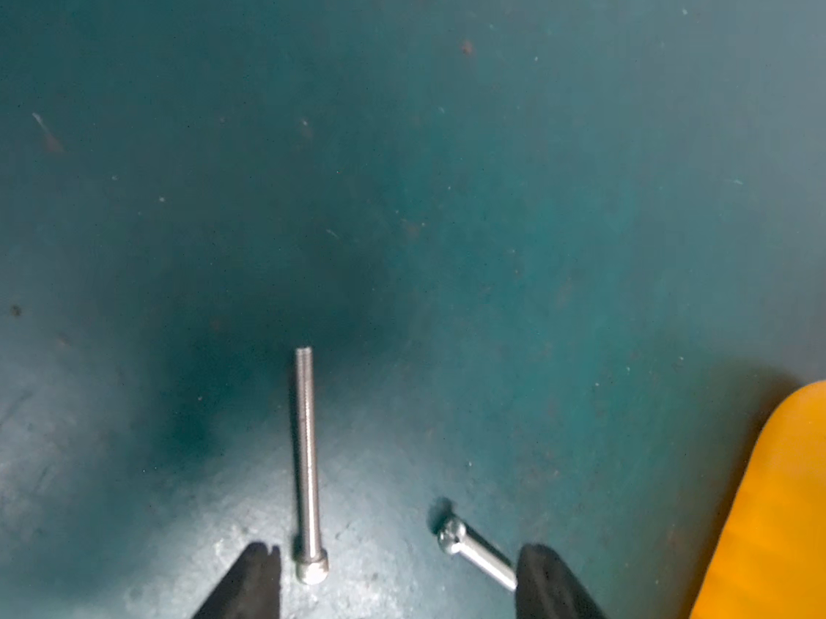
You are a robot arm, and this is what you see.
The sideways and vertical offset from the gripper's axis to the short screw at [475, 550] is 0.8 inches right and 1.5 inches down.
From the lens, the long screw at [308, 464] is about 4.8 inches away.
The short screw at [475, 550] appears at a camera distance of 5.6 inches.
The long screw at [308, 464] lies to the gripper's left.
